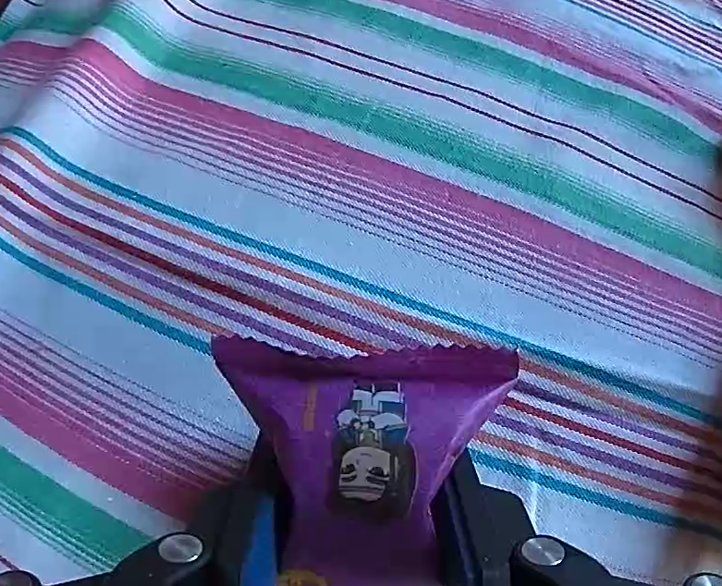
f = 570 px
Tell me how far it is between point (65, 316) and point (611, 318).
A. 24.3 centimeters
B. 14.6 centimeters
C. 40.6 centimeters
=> B
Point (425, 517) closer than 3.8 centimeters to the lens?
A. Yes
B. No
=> B
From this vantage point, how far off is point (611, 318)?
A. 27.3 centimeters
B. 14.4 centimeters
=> B
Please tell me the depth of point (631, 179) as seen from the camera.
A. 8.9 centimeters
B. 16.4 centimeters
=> B
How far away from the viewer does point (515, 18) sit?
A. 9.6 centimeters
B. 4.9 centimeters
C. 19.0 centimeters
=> C
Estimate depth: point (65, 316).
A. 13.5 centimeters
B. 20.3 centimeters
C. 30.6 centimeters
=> A
